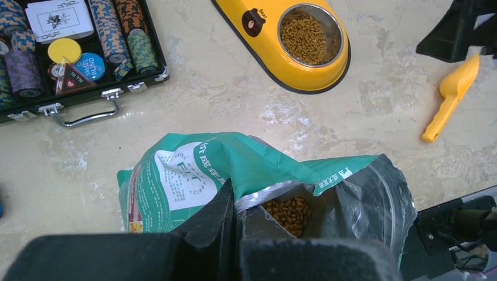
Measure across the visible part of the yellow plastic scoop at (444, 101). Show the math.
Physical size ≈ 22.3 cm
Opposite edges: (421, 137), (474, 55)
Size in pixels = √((474 − 421)² + (137 − 55)²) = 98 px
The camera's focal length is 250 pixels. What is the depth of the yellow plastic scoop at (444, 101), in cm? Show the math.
Distance = focal length × physical size / size in pixels = 250 × 22.3 / 98 = 56.9 cm
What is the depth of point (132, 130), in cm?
45.3
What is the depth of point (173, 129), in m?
0.47
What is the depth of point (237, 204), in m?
0.10
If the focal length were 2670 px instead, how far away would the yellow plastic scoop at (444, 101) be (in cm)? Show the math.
Distance = focal length × physical size / size in pixels = 2670 × 22.3 / 98 = 607.6 cm
